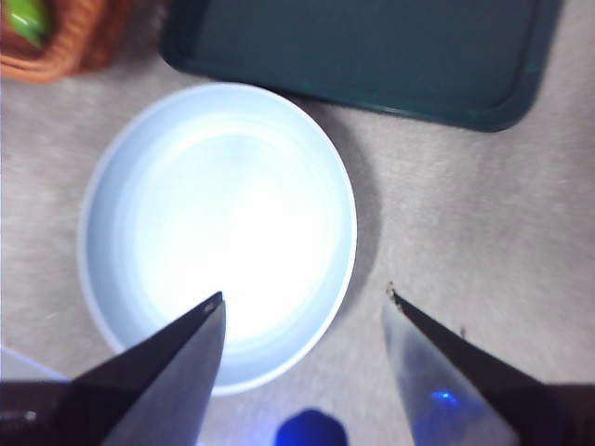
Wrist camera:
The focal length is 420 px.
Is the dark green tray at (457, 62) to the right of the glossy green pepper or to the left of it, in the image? right
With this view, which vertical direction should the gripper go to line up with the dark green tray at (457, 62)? up
